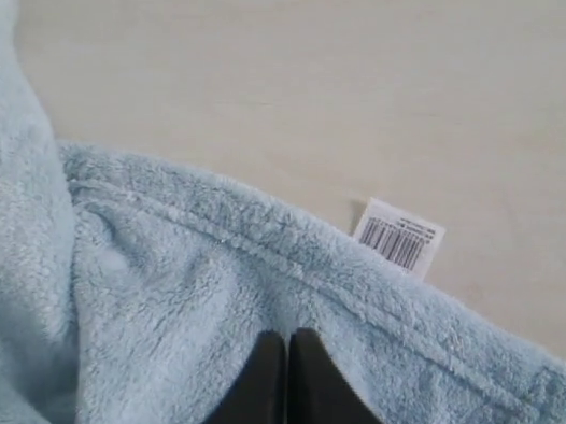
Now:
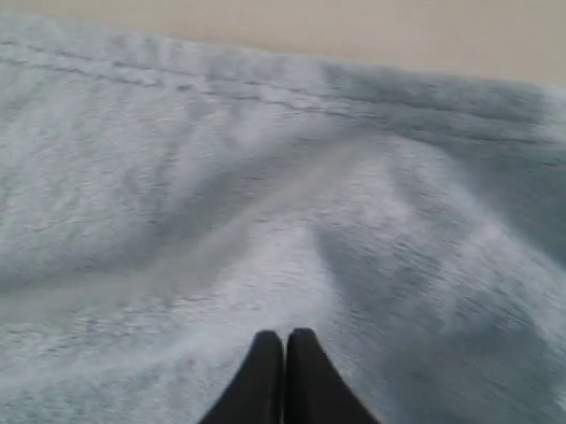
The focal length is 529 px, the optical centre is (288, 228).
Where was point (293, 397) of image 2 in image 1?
on the gripper
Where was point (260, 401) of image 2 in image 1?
on the gripper
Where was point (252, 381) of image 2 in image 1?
on the gripper
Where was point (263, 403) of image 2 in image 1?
on the gripper
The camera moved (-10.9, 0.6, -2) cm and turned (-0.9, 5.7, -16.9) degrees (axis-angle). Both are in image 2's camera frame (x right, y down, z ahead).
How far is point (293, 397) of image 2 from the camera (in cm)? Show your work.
In image 1: it moves with the camera, so can't triangulate
Depth by eye ≈ 9.6 cm
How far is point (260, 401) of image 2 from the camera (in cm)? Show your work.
In image 1: it moves with the camera, so can't triangulate
Depth by eye ≈ 8.5 cm
